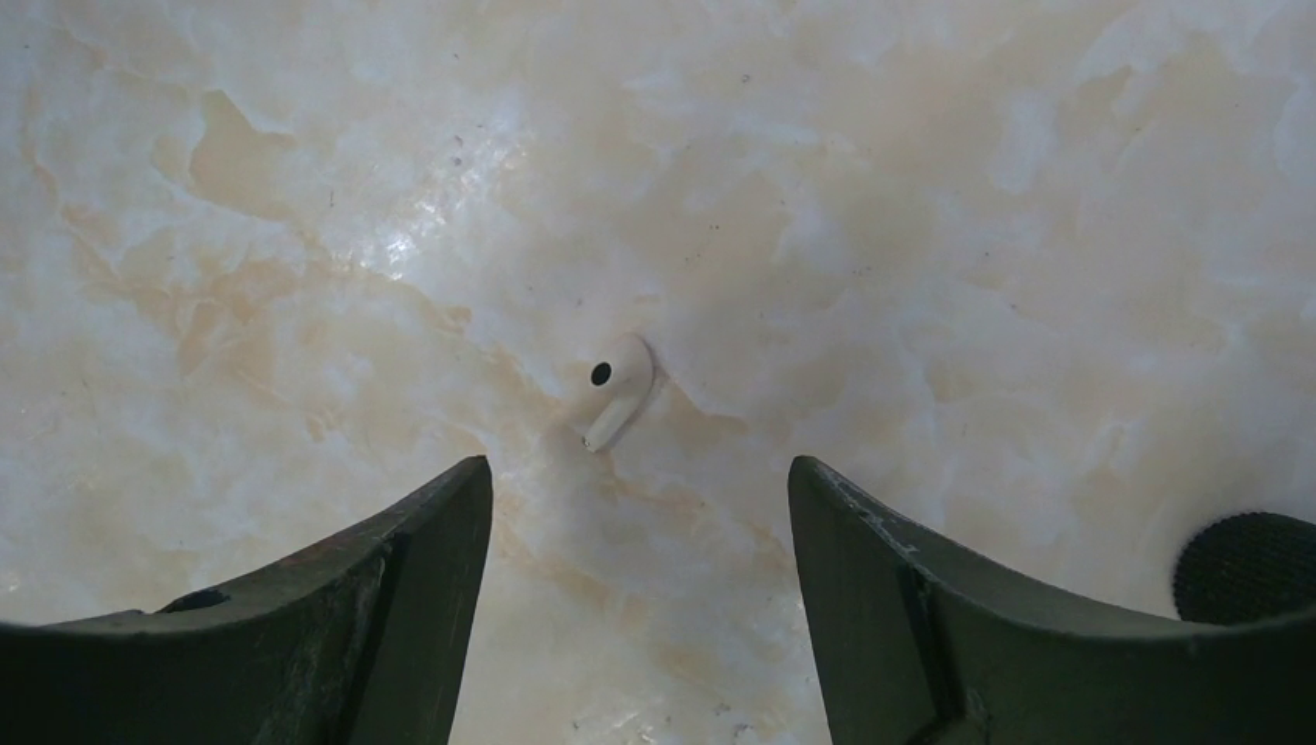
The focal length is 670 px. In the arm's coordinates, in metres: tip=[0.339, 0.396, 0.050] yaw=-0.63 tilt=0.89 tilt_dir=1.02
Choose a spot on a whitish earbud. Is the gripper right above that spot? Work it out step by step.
Whitish earbud: pixel (623, 371)
Where the gripper would land: (653, 455)
Offset right in the picture ≈ -0.009 m
Offset up in the picture ≈ 0.022 m
Picture right, in the arm's axes = (cos(yaw), sin(yaw)) = (cos(-0.63), sin(-0.63)) = (0.808, -0.589)
Picture up, in the arm's axes = (-sin(yaw), cos(yaw)) = (0.589, 0.808)
Move = offset right × picture right + offset up × picture up = -0.009 × (0.808, -0.589) + 0.022 × (0.589, 0.808) = (0.006, 0.023) m
New position = tip + move = (0.339, 0.396) + (0.006, 0.023) = (0.345, 0.419) m
Length of the move = √(0.006² + 0.023²) = 0.024 m
Lined up (within 0.02 m)? 0.024 ≥ 0.02, so no
